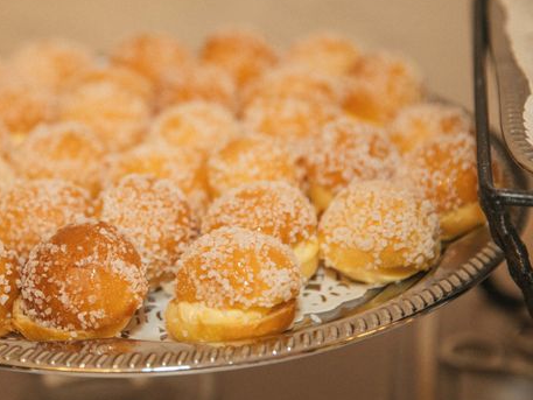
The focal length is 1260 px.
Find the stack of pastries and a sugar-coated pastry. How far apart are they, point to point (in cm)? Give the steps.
Stack of pastries: at (144, 183), depth ≈ 56.4 cm
Sugar-coated pastry: at (79, 285), depth ≈ 50.8 cm
Gap in the image plane ≈ 4.7 cm
Depth gap = 56.4 - 50.8 = 5.6 cm
Distance = √(gap in the image plane² + depth gap²) = √(4.7² + 5.6²) = 7.3 cm
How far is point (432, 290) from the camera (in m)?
0.510
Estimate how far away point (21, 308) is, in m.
0.521
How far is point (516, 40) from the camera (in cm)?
56.6
